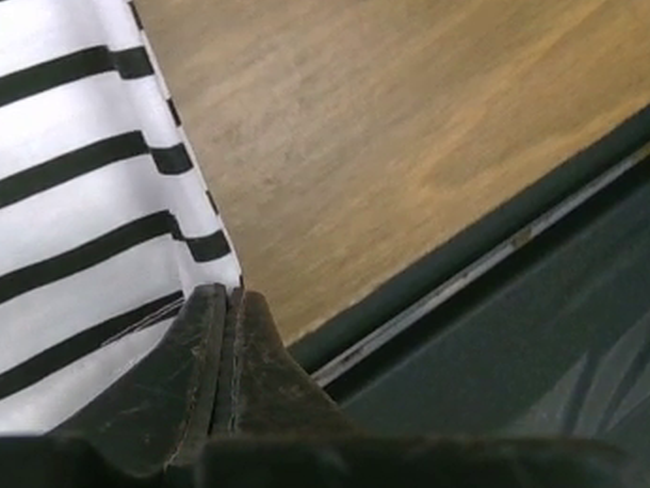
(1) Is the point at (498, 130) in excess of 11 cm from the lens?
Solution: Yes.
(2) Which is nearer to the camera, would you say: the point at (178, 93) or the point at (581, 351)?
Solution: The point at (178, 93), by the look of it.
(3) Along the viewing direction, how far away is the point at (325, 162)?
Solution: 17.5 cm or so.
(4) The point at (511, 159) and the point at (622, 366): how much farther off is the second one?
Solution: Something like 3.5 cm.
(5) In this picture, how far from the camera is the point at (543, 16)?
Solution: 19.2 cm from the camera.
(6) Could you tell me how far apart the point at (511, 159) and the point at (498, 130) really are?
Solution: Straight line: 0.9 cm.
